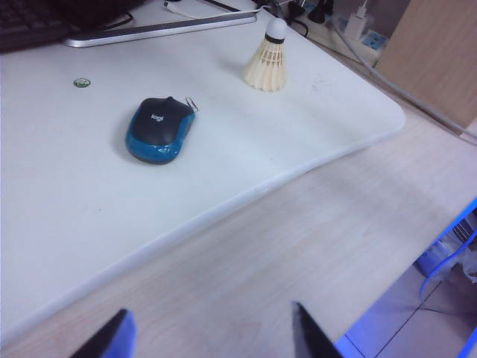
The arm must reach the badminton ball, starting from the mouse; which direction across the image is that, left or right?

right

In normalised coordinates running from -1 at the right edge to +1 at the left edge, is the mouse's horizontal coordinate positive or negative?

positive

